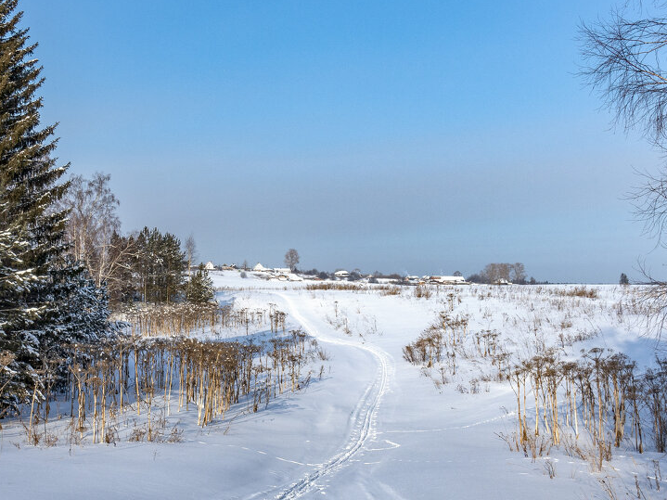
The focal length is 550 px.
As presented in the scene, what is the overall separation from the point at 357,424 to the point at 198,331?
16848 mm

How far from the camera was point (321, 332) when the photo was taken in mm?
32013

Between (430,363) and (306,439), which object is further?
(430,363)

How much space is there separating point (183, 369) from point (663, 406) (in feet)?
34.2

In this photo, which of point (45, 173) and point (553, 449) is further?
point (45, 173)

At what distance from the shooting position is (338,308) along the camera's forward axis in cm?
3911

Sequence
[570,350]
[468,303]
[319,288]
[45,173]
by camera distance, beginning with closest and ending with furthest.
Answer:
1. [45,173]
2. [570,350]
3. [468,303]
4. [319,288]

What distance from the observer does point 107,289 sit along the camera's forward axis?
2549 centimetres

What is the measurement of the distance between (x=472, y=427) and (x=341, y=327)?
20.1m

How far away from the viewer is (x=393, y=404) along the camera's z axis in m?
16.1

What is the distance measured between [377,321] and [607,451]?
23.7 meters

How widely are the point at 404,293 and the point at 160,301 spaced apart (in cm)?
2193

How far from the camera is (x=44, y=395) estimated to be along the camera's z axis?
12374 mm

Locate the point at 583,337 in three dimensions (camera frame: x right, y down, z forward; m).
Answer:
(8.62, 3.00, 20.29)

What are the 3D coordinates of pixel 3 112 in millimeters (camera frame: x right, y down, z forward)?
(-9288, -3850, 14729)

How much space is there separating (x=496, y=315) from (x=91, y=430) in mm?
21432

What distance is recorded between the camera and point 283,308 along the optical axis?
40557mm

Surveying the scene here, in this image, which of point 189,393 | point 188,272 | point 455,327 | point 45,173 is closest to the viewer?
point 189,393

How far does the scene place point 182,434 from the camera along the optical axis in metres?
10.1

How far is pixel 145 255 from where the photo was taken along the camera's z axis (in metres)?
51.6

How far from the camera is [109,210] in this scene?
35.7m

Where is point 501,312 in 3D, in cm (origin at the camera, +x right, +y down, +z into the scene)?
(815, 300, 2819)

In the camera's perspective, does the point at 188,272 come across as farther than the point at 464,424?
Yes
